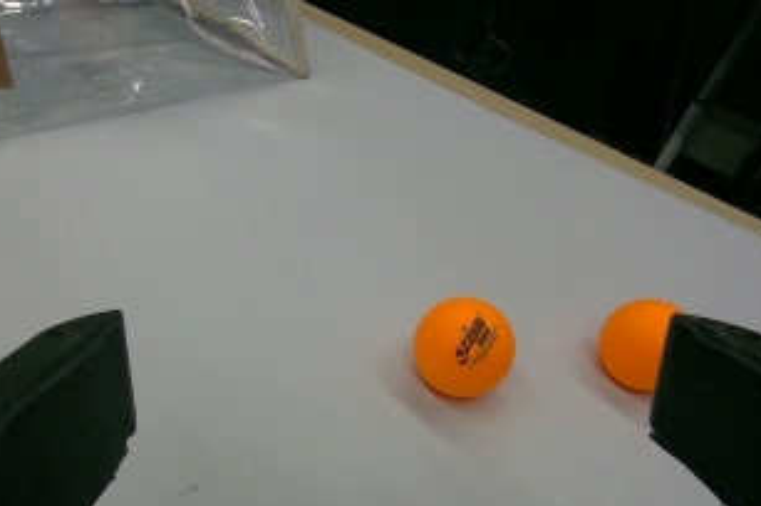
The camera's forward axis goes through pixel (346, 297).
Suppose the camera sits at the origin with axes x right, y down, z forward. Where, in cm, is the orange ball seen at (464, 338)? (4.4, 1.5, 19.9)
